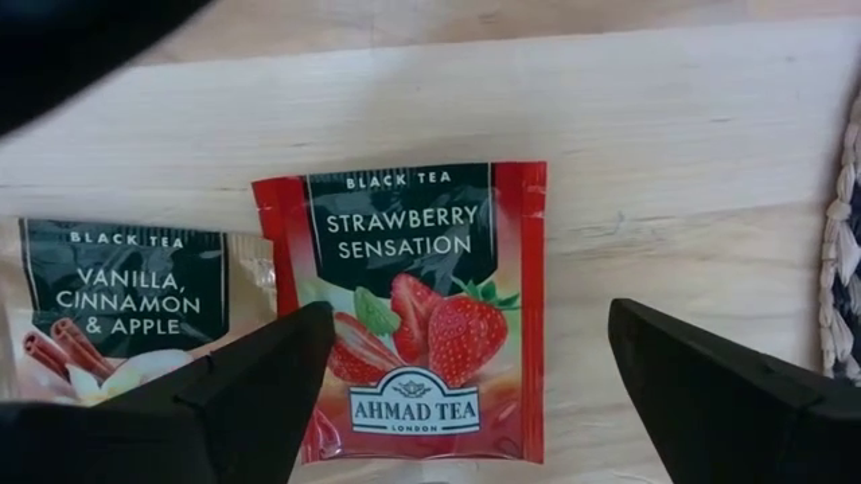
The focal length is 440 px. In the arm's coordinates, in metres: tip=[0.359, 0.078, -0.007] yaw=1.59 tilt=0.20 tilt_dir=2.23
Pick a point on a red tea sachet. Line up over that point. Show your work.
Red tea sachet: at (410, 242)
Where the gripper would land: (473, 321)
Offset right in the picture ≈ -0.016 m
Offset up in the picture ≈ 0.021 m
Picture right, in the arm's axes = (cos(yaw), sin(yaw)) = (cos(1.59), sin(1.59)) = (-0.019, 1.000)
Picture up, in the arm's axes = (-sin(yaw), cos(yaw)) = (-1.000, -0.019)
Move = offset right * picture right + offset up * picture up = -0.016 * (-0.019, 1.000) + 0.021 * (-1.000, -0.019) = (-0.021, -0.016) m
Goal = tip + move = (0.359, 0.078) + (-0.021, -0.016) = (0.338, 0.062) m
Length of the move = sqrt((-0.021)^2 + (-0.016)^2) = 0.026 m
Lined up to begin with (within 0.02 m)? 0.026 >= 0.02, so no
